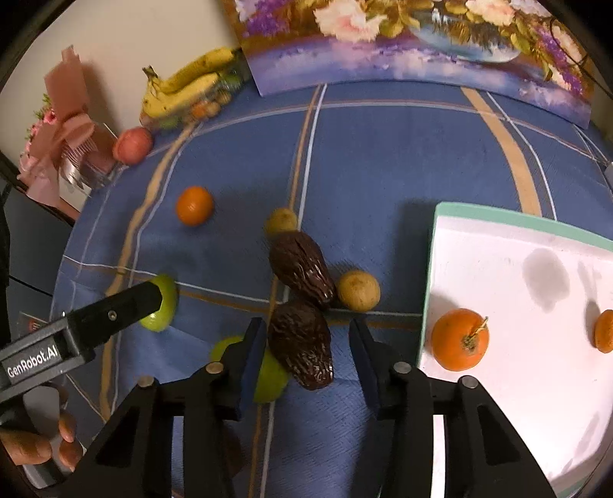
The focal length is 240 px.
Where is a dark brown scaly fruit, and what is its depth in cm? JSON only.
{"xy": [299, 332], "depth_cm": 12.5}
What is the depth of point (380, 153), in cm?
18.2
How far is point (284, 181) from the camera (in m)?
0.200
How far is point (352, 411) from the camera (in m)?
0.124
